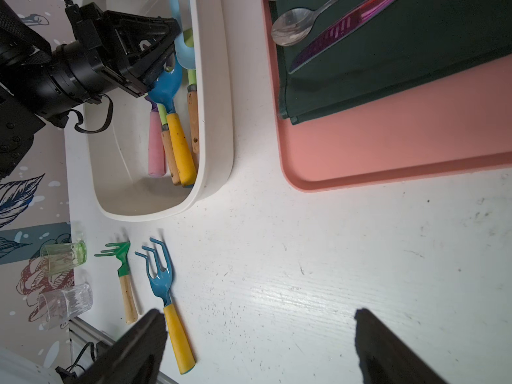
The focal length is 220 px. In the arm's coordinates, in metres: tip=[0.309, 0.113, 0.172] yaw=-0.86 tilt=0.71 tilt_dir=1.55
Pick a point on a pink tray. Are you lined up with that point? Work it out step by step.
Pink tray: pixel (487, 117)
Spot straight below the gripper: (341, 244)
Gap right in the picture ≈ 0.107 m
Gap up in the picture ≈ 0.106 m
Picture right, in the arm's axes = (cos(yaw), sin(yaw)) = (cos(-0.86), sin(-0.86)) = (0.652, -0.758)
Picture up, in the arm's axes = (-sin(yaw), cos(yaw)) = (0.758, 0.652)
Move = gap right × picture right + gap up × picture up = 0.107 × (0.652, -0.758) + 0.106 × (0.758, 0.652) = (0.150, -0.012) m
Goal = tip + move = (0.309, 0.113) + (0.150, -0.012) = (0.459, 0.101) m
Length of the move = √(0.150² + (-0.012)²) = 0.150 m
Lined up (within 0.02 m)? 0.150 ≥ 0.02, so no
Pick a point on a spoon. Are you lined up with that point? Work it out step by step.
Spoon: pixel (291, 27)
Spot straight below the gripper: (341, 244)
Gap right in the picture ≈ -0.047 m
Gap up in the picture ≈ 0.213 m
Picture right, in the arm's axes = (cos(yaw), sin(yaw)) = (cos(-0.86), sin(-0.86)) = (0.652, -0.758)
Picture up, in the arm's axes = (-sin(yaw), cos(yaw)) = (0.758, 0.652)
Move = gap right × picture right + gap up × picture up = -0.047 × (0.652, -0.758) + 0.213 × (0.758, 0.652) = (0.131, 0.175) m
Goal = tip + move = (0.309, 0.113) + (0.131, 0.175) = (0.440, 0.288) m
Length of the move = √(0.131² + 0.175²) = 0.219 m
Lined up (within 0.02 m)? 0.219 ≥ 0.02, so no
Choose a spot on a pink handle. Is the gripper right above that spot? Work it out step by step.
Pink handle: pixel (156, 148)
Spot straight below the gripper: (341, 244)
Gap right in the picture ≈ -0.296 m
Gap up in the picture ≈ 0.119 m
Picture right, in the arm's axes = (cos(yaw), sin(yaw)) = (cos(-0.86), sin(-0.86)) = (0.652, -0.758)
Picture up, in the arm's axes = (-sin(yaw), cos(yaw)) = (0.758, 0.652)
Move = gap right × picture right + gap up × picture up = -0.296 × (0.652, -0.758) + 0.119 × (0.758, 0.652) = (-0.103, 0.302) m
Goal = tip + move = (0.309, 0.113) + (-0.103, 0.302) = (0.206, 0.415) m
Length of the move = √((-0.103)² + 0.302²) = 0.319 m
Lined up (within 0.02 m)? 0.319 ≥ 0.02, so no
